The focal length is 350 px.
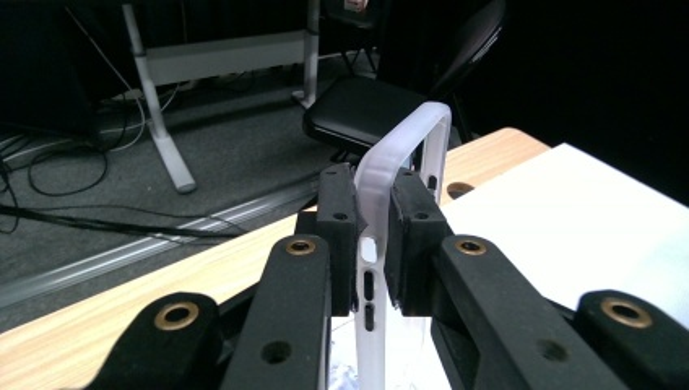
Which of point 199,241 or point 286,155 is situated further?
point 286,155

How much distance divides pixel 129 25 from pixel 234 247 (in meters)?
1.19

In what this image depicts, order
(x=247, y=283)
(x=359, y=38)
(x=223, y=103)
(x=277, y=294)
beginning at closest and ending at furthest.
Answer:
(x=277, y=294), (x=247, y=283), (x=223, y=103), (x=359, y=38)

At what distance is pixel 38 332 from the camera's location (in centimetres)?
30.9

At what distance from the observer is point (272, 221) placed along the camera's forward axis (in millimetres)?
1282

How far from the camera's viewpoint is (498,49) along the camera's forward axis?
1.33 metres

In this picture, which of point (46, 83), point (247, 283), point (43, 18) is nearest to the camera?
point (247, 283)

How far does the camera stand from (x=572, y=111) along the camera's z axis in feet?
3.79

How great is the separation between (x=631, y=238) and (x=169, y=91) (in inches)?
74.09

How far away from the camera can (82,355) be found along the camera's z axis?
298 millimetres

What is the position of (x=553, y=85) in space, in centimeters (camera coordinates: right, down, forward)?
(71.4, -37.5, 119.3)

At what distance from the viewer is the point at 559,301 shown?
1.199 feet

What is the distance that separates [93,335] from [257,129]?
147.7cm

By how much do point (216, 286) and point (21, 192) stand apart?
136.1 centimetres

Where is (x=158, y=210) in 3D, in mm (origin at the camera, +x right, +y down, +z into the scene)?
(-666, 54, 1263)

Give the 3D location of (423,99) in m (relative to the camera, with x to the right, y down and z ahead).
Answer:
(0.259, -0.310, 1.145)

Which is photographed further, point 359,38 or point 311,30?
point 359,38

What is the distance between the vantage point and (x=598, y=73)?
1.06 meters

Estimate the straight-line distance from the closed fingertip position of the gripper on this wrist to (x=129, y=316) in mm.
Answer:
323

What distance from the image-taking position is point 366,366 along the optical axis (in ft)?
0.40

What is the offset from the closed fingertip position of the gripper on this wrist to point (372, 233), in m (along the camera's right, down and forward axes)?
(-0.002, 0.009, -0.011)

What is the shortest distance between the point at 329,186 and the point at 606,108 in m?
1.28

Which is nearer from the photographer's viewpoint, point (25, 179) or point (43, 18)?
point (43, 18)

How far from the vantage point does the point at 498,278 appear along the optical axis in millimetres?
65

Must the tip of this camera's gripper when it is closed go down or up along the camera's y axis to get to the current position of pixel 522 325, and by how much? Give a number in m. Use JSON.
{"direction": "down", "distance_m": 0.018}

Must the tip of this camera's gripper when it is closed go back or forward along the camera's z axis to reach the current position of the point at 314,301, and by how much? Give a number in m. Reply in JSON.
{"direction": "back", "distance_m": 0.052}

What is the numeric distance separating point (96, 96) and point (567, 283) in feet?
6.11
